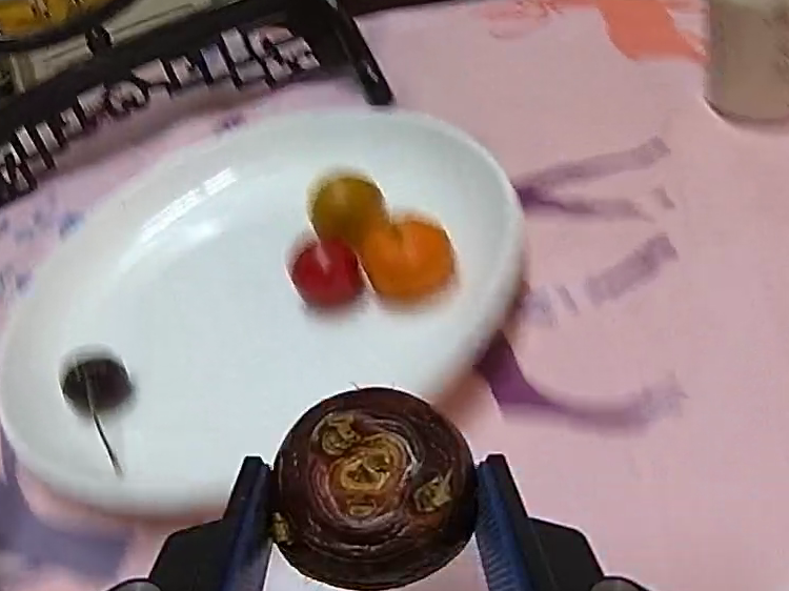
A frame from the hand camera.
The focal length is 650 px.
> Width across the dark brown fruit near (x=373, y=476), please. Reply in plain English.
Width-wise, the dark brown fruit near (x=373, y=476) comes in at 3.6 centimetres.
> What is the true 3D distance from the white plate near (x=175, y=277) to the dark brown fruit near (x=373, y=476)? Reply in plain English.
From the white plate near (x=175, y=277) to the dark brown fruit near (x=373, y=476) it is 25.6 centimetres.
> Which one is more distant from the lens: the dark brown fruit near (x=373, y=476) or the white plate? Reply in plain English.
Depth comparison of the dark brown fruit near (x=373, y=476) and the white plate: the farther is the white plate.
